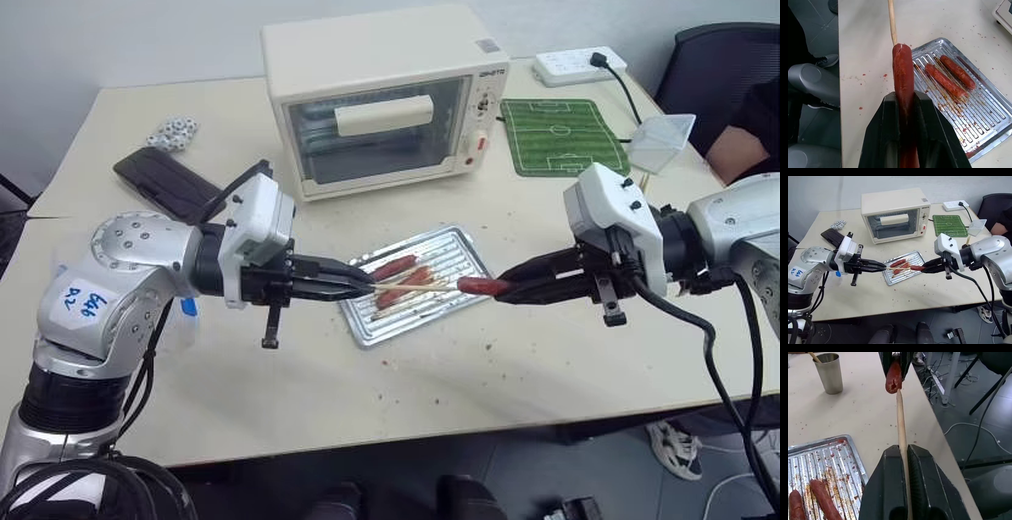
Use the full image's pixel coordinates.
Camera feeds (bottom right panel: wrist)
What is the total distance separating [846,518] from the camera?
0.778 ft

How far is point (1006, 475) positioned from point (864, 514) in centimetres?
45.6

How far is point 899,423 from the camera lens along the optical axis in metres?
0.114

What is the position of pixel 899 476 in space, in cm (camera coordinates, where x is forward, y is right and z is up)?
(6.8, 0.0, -1.5)

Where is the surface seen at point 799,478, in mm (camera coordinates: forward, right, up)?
(283, -159, -67)

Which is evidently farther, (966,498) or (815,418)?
(815,418)

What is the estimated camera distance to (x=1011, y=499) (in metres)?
0.411

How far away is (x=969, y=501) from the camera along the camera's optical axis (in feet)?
0.885

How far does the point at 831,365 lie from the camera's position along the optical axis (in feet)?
1.413

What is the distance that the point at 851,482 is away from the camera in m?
0.279

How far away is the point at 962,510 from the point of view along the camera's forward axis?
61mm

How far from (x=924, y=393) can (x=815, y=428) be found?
28.1 centimetres

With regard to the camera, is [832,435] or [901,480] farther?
[832,435]

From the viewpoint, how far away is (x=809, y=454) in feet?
1.045

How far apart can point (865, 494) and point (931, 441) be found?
30.4 cm

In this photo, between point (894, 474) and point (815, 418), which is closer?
point (894, 474)

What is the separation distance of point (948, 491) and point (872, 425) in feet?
1.096
